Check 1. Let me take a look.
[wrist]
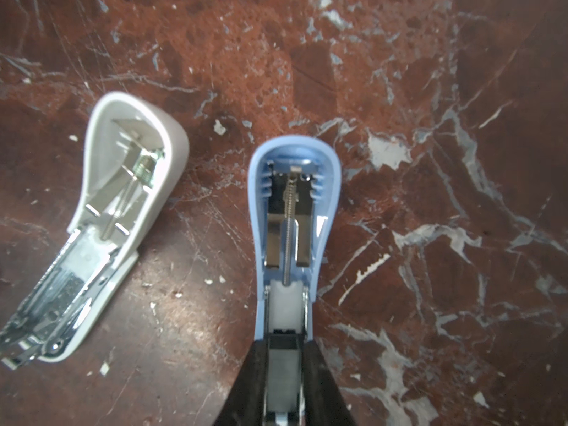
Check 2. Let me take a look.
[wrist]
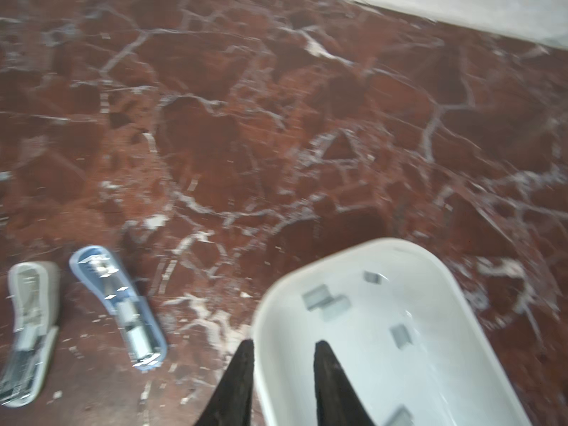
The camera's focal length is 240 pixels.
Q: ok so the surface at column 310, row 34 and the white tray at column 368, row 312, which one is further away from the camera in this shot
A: The surface at column 310, row 34.
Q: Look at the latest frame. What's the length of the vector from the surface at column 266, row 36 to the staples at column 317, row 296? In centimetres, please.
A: 32.5 centimetres.
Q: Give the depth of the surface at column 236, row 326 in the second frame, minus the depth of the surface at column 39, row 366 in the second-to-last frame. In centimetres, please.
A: 12.3 centimetres.
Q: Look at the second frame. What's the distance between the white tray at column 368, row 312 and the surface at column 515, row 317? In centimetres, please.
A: 15.4 centimetres.
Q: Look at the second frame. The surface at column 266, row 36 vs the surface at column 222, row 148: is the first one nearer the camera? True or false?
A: False.
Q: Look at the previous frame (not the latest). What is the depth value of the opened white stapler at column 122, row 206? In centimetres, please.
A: 8.7 centimetres.
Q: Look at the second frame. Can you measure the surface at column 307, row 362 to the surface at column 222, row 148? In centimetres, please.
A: 22.8 centimetres.
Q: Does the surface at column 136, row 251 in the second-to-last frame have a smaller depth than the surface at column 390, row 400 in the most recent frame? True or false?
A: True.
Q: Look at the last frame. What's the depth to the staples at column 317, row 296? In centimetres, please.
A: 23.7 centimetres.
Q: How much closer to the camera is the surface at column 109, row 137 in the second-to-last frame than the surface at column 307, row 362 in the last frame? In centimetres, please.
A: 14.6 centimetres.
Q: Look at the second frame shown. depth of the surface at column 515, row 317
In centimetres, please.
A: 24.7 centimetres.
